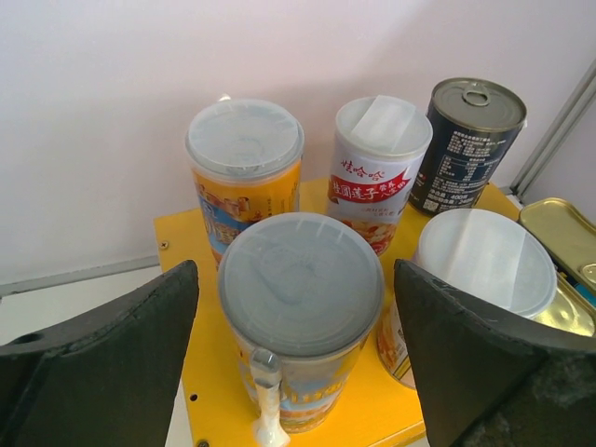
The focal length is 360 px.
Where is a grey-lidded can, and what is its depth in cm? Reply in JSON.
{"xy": [477, 116], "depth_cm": 28.5}
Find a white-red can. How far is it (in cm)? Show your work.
Location: (384, 134)
Opposite edges: (333, 155), (411, 185)
Size in the image = √((411 - 333)² + (185 - 155)²) = 84 px
Actual size ≈ 6.0 cm
Distance = focal length · actual size / size in the image = 360 · 6.0 / 84 = 25.7 cm
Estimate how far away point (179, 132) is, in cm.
54.4
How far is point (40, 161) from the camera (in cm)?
51.8
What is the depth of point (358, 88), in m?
0.570
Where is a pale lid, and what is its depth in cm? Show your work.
Location: (301, 284)
Opposite edges: (218, 284), (383, 284)
Size in the image = 383 - 218 = 165 px
Actual size ≈ 6.5 cm
Distance = focal length · actual size / size in the image = 360 · 6.5 / 165 = 14.2 cm
